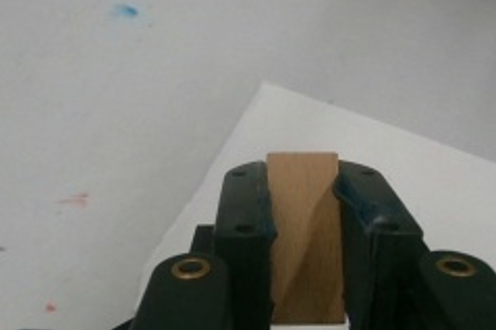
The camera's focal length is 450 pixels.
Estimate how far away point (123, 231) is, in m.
0.172
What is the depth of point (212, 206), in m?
0.174
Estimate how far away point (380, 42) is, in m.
0.197
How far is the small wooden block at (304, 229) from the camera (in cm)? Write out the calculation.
True span ≈ 3.8 cm
Edge pixels: (302, 151), (308, 323)
Span in pixels = sqrt((308 - 302)^2 + (323 - 151)^2) = 172 px
Distance = focal length * true span / span in pixels = 450 * 3.8 / 172 = 9.9 cm
